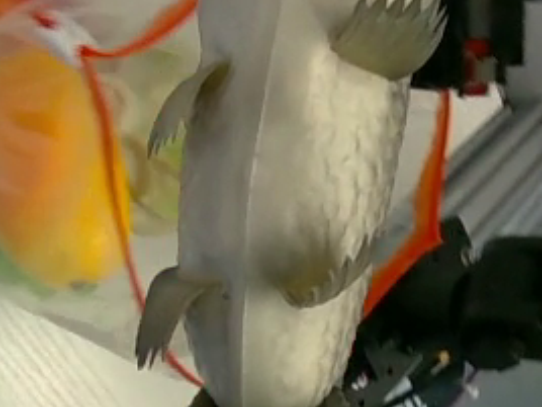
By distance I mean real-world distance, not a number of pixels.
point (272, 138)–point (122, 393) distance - 0.382 m
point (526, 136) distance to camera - 0.784 m
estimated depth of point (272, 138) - 0.111 m
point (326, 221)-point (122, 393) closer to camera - point (326, 221)
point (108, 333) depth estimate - 0.458 m
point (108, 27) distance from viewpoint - 0.479 m
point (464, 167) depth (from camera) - 0.710 m
